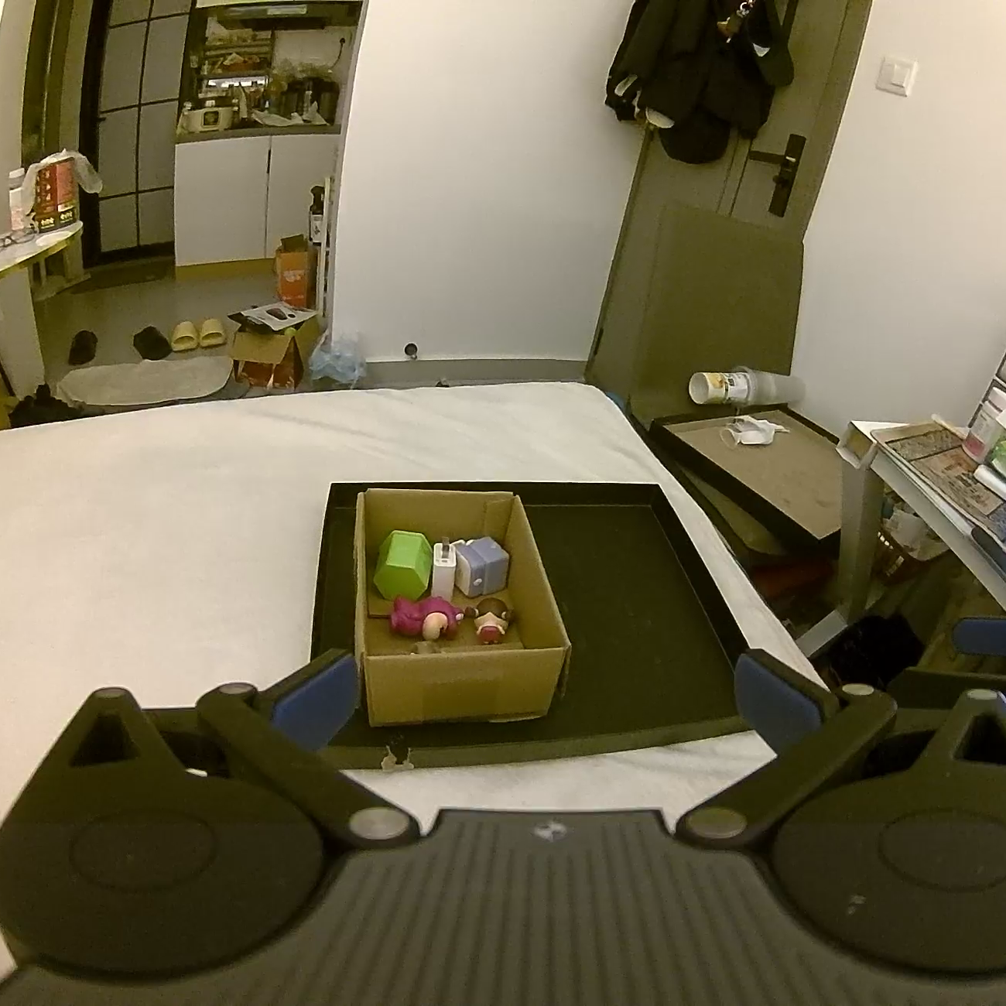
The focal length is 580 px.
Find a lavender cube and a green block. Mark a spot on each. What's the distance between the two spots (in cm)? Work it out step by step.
Lavender cube: pixel (485, 567), depth ~ 54.1 cm
Green block: pixel (402, 563), depth ~ 51.0 cm
Gap in the image plane ~ 7.3 cm
Depth gap = 54.1 - 51.0 = 3.1 cm
Straight-line distance = sqrt(gap in the image plane**2 + depth gap**2) = sqrt(7.3**2 + 3.1**2) = 7.9 cm
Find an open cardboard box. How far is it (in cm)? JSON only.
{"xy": [464, 689], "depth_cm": 41.1}
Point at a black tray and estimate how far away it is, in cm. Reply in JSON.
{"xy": [634, 620], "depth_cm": 58.9}
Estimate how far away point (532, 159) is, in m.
1.482
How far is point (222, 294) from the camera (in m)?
2.112
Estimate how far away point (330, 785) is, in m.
0.065
